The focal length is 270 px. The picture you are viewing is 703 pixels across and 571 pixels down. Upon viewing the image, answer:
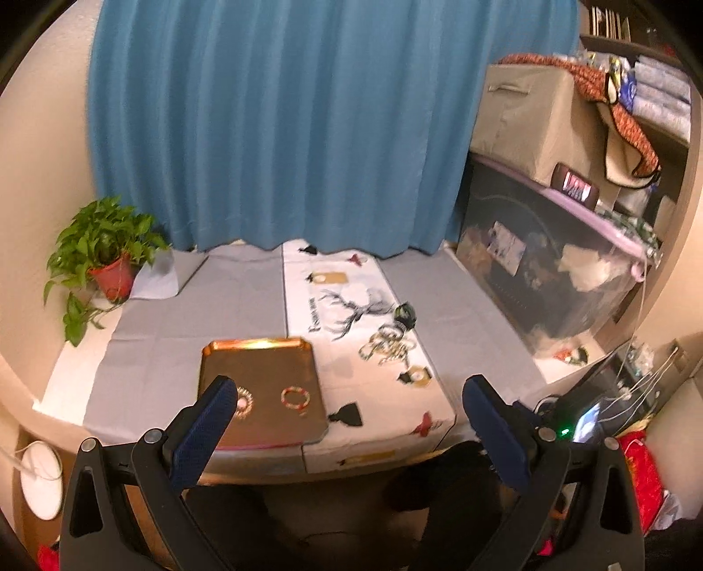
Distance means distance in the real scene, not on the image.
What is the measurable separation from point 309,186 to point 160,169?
491 millimetres

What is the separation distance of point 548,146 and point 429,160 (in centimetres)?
41.1

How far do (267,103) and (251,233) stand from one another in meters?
0.436

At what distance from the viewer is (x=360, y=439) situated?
1.498ft

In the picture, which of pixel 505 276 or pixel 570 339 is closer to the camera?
pixel 570 339

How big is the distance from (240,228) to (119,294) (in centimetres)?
47.3

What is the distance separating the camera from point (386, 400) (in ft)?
1.719

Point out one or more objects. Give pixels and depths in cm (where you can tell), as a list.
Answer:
- white printed runner (352, 387): 54.1 cm
- potted green plant (106, 251)
- purple lid (593, 219)
- copper-coloured tray (264, 365): 55.5 cm
- blue curtain (281, 123): 64.3 cm
- dark green band (405, 314)

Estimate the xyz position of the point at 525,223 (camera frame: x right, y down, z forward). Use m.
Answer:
(0.503, -0.212, 0.634)

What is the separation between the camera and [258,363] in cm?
55.7

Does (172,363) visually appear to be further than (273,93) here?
No

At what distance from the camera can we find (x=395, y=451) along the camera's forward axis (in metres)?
0.523

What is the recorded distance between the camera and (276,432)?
1.442ft

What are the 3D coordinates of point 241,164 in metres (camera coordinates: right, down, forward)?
(-0.334, -0.416, 0.719)

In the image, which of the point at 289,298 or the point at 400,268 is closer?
the point at 289,298

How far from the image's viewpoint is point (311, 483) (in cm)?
77.9

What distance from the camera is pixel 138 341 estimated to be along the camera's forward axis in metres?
0.530

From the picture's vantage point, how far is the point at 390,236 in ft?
2.880
